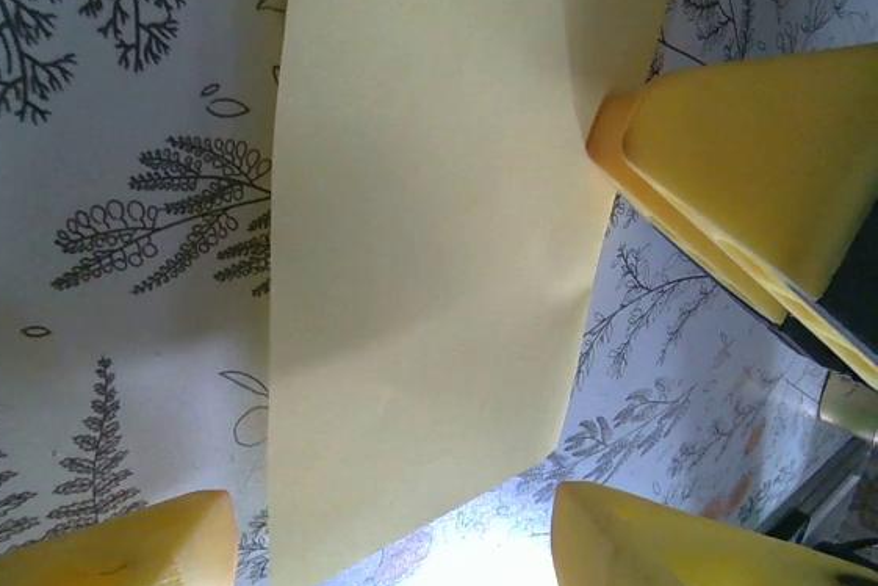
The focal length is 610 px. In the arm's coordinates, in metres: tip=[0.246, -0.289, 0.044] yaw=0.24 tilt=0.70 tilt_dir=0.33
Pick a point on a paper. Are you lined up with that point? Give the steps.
Paper: pixel (426, 229)
Spot straight below the gripper: (296, 434)
Gap right in the picture ≈ 0.030 m
Gap up in the picture ≈ 0.035 m
Picture right, in the arm's axes = (cos(yaw), sin(yaw)) = (cos(0.24), sin(0.24)) = (0.971, 0.238)
Picture up, in the arm's axes = (-sin(yaw), cos(yaw)) = (-0.238, 0.971)
Move = gap right · picture right + gap up · picture up = 0.030 · (0.971, 0.238) + 0.035 · (-0.238, 0.971) = (0.021, 0.041) m
Target = tip + move = (0.246, -0.289) + (0.021, 0.041) = (0.267, -0.248) m
Length of the move = √(0.021² + 0.041²) = 0.046 m
Lined up (within 0.02 m)? 0.046 ≥ 0.02, so no
